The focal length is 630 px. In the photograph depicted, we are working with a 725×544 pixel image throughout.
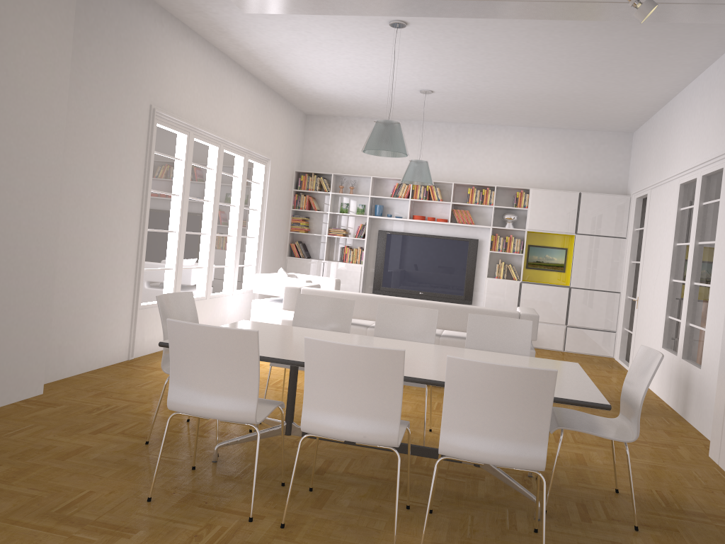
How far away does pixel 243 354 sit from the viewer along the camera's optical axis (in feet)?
9.84

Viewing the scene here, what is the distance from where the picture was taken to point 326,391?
2.94 m

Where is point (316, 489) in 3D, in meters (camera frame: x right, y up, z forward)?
(-0.25, -1.28, 3.47)

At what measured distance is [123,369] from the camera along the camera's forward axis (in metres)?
5.82

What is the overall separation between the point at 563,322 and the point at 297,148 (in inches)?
204

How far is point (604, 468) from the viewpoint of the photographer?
14.2 feet

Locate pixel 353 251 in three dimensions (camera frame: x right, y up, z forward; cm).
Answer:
(-15, 12, 1046)

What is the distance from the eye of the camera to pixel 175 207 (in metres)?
6.92

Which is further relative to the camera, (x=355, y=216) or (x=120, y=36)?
(x=355, y=216)

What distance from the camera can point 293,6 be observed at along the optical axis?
17.5ft

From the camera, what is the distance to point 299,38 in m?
6.76

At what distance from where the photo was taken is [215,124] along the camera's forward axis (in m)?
7.57

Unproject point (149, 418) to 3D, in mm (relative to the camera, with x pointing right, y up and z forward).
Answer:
(-1503, -1131, 4434)

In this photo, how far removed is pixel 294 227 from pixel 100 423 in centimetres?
670

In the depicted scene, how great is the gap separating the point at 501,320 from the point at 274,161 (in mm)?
5782

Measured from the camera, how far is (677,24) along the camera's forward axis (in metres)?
5.37

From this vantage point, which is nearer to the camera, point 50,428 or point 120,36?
point 50,428

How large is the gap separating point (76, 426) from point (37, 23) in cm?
277

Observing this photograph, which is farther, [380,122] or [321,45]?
[321,45]

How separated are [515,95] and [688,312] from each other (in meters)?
3.56

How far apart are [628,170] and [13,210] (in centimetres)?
867

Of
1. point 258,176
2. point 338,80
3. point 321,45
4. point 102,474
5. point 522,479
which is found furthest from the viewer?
point 258,176

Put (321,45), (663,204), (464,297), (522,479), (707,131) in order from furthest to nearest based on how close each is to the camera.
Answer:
1. (464,297)
2. (663,204)
3. (321,45)
4. (707,131)
5. (522,479)
